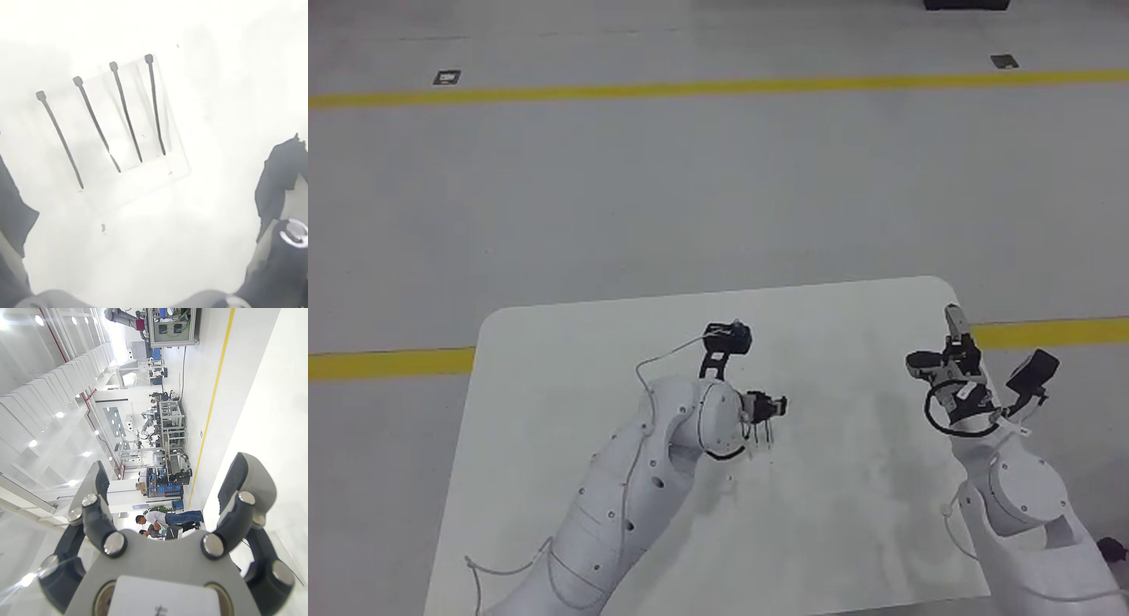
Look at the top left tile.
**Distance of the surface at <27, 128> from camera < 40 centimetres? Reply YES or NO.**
YES.

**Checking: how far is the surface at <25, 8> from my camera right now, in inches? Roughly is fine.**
It's 7 inches away.

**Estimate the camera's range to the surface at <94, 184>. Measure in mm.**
230 millimetres from the camera.

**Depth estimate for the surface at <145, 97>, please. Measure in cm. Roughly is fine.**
Around 22 centimetres.

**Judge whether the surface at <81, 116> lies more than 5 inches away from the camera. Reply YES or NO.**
YES.

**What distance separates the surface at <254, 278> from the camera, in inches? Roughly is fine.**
3 inches or so.

